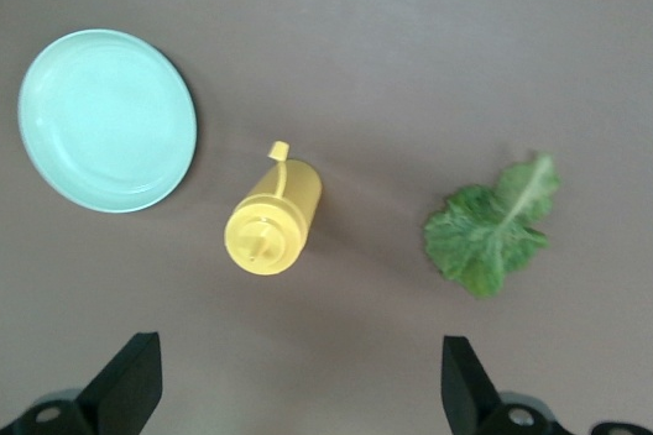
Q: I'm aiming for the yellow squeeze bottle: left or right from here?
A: Left
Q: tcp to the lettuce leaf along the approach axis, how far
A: Approx. 34.2 cm
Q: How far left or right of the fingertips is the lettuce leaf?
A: Right 17.6 cm
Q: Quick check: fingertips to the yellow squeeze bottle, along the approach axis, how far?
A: Approx. 20.2 cm
